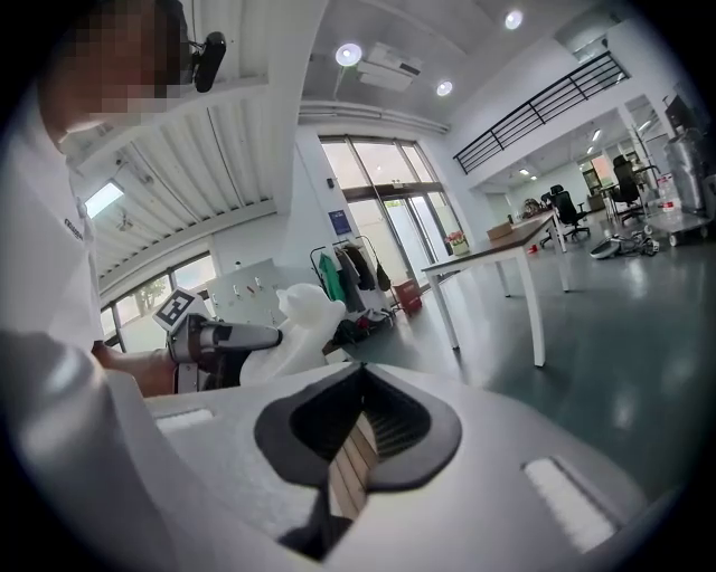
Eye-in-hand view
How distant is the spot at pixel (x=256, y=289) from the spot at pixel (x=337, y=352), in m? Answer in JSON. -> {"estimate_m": 1.43}
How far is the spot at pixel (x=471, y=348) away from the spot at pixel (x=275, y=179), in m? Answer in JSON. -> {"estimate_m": 2.55}
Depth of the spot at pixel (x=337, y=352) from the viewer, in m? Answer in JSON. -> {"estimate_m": 2.41}
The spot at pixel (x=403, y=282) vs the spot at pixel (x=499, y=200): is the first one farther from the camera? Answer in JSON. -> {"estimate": false}
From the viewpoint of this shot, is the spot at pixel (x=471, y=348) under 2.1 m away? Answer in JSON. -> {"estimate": true}
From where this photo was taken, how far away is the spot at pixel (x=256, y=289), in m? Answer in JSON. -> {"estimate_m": 1.78}
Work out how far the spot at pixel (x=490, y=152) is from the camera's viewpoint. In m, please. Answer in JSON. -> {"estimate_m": 3.56}
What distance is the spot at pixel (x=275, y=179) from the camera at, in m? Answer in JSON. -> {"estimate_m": 1.65}
